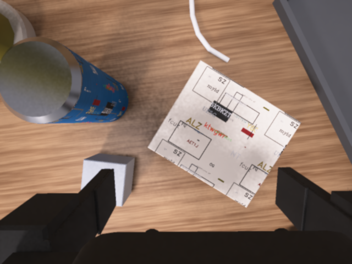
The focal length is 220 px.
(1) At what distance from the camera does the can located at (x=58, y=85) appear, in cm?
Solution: It's roughly 13.0 centimetres from the lens.
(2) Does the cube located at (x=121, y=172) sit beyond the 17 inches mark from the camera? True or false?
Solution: False.
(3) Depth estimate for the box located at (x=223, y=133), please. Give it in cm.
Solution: Estimated at 23.1 centimetres.
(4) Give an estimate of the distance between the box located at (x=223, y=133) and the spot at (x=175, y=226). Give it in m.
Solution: 0.133 metres
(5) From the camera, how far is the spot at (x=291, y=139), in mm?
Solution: Depth: 264 millimetres.
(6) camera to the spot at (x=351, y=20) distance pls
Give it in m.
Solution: Somewhere near 0.253 metres.
